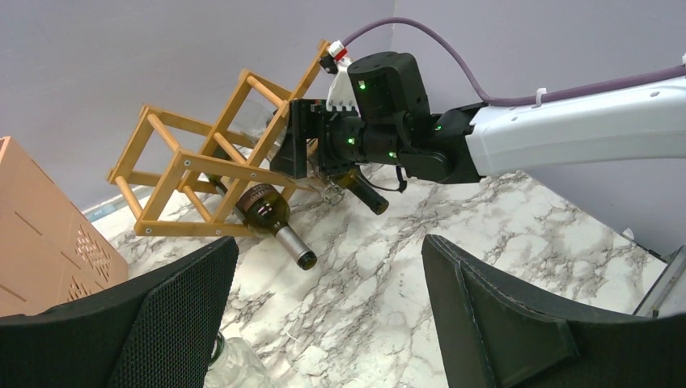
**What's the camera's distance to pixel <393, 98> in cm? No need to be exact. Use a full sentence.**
In this image, the depth of pixel <393, 98> is roughly 36cm.

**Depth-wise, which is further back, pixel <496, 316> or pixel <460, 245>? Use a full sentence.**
Comparing pixel <460, 245> and pixel <496, 316>, the more distant object is pixel <460, 245>.

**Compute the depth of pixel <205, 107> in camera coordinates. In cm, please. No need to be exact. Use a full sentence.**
The picture puts pixel <205, 107> at a depth of 68cm.

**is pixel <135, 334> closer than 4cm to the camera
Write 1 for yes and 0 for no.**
0

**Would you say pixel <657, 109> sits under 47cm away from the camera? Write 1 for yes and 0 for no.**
1

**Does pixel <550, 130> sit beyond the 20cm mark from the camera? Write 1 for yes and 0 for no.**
1

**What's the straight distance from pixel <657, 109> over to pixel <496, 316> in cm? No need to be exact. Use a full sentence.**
The direct distance between pixel <657, 109> and pixel <496, 316> works out to 25cm.

